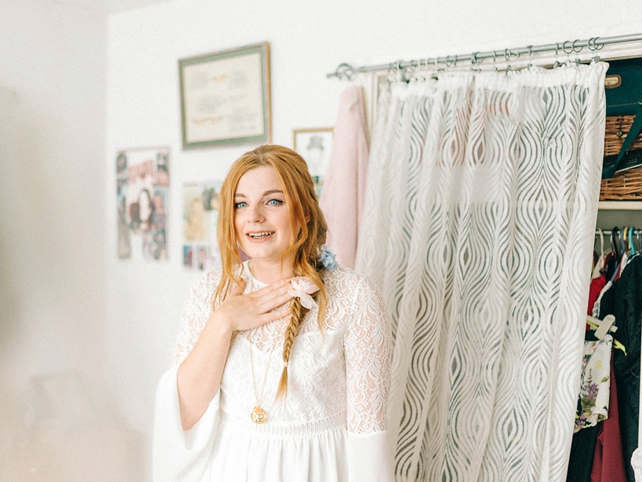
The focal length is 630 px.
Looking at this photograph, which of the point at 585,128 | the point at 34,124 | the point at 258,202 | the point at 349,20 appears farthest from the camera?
the point at 349,20

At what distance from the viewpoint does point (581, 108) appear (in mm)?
1400

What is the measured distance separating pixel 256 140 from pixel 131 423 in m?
1.25

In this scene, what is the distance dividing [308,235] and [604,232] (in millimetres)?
977

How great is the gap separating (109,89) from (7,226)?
0.19 metres

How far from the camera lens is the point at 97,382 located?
0.66 metres

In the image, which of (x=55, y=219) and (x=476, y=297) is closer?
(x=55, y=219)

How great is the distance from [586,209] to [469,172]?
10.2 inches

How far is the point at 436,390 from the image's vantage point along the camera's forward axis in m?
1.49

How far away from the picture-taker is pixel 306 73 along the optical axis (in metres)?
1.80

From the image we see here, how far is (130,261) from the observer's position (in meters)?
0.73

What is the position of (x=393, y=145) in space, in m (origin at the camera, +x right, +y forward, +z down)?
(0.18, 1.59, -0.24)

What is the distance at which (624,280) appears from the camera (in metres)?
1.46

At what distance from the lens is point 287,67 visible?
72.1 inches

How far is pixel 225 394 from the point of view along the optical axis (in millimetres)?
1035

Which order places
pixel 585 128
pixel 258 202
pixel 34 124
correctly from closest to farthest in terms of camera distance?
pixel 34 124
pixel 258 202
pixel 585 128

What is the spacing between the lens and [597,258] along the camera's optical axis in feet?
5.30

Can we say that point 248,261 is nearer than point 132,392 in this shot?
No

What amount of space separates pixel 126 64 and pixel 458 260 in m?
0.97

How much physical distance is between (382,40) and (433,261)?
61cm

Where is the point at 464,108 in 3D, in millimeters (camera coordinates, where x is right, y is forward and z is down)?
(330, 1495, -307)

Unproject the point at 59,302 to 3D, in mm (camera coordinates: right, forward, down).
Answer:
(-269, 631, 63)

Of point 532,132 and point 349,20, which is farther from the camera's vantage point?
point 349,20
